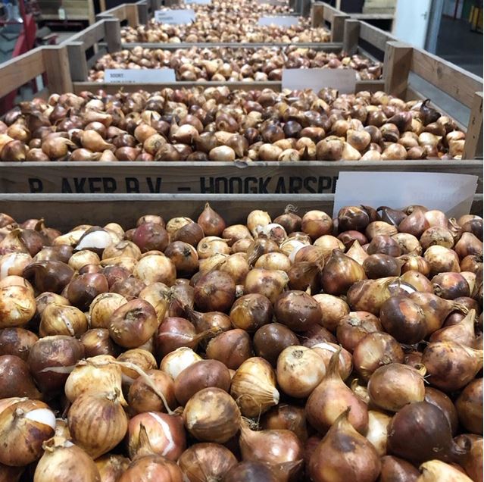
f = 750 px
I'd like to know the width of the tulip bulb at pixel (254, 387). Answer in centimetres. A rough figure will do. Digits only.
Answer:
3
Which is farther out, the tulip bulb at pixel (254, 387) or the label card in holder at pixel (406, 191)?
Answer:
label card in holder
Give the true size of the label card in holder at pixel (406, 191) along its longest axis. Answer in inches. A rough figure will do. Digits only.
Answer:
5
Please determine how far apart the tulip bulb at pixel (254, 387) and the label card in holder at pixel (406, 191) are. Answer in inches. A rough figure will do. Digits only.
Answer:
11
